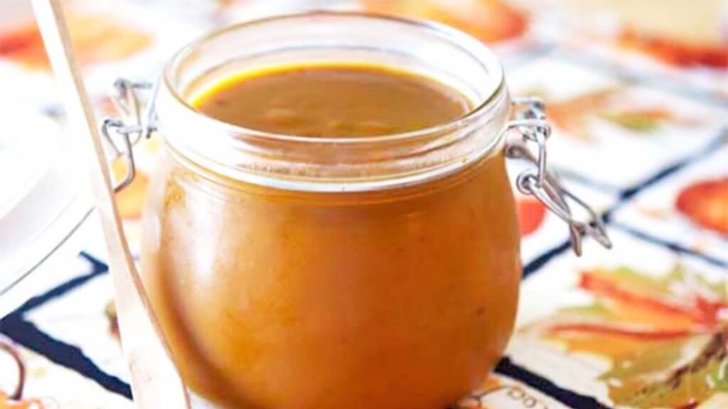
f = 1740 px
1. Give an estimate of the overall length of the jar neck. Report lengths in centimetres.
About 9.4 cm.
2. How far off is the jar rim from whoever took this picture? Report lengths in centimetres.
About 44.5 cm.
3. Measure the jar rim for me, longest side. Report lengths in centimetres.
About 9.4 cm.
